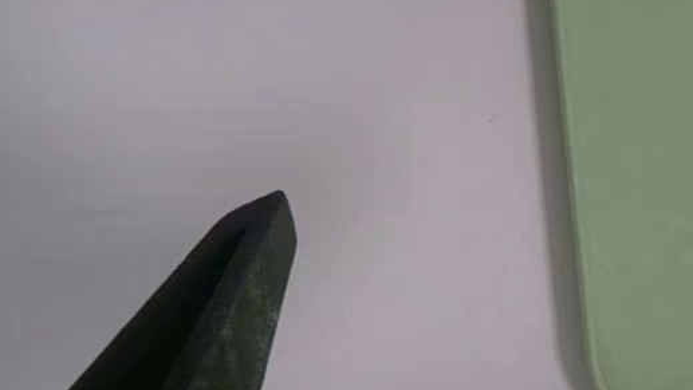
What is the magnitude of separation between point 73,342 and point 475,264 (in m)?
0.128

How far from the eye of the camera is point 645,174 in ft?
0.949

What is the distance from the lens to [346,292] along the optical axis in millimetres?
289

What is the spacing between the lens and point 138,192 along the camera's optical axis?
0.298 m

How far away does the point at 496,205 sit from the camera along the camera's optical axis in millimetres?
292

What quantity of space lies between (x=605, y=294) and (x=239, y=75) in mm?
142

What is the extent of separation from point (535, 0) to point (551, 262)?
0.094 m

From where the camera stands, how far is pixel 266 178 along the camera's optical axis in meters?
0.297

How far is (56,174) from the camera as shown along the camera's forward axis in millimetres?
300

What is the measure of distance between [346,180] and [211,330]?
0.656 ft

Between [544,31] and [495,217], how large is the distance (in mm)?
70

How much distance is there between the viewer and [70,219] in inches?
11.70

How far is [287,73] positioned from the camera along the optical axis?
30.4cm

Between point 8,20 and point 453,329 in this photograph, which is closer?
point 453,329

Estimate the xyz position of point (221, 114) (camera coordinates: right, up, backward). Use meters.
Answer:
(-0.038, 0.026, -0.302)

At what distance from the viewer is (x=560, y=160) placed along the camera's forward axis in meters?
0.294

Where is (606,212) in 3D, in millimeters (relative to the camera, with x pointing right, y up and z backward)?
(89, -6, -288)

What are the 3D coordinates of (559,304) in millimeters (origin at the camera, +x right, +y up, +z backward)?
(72, -37, -284)
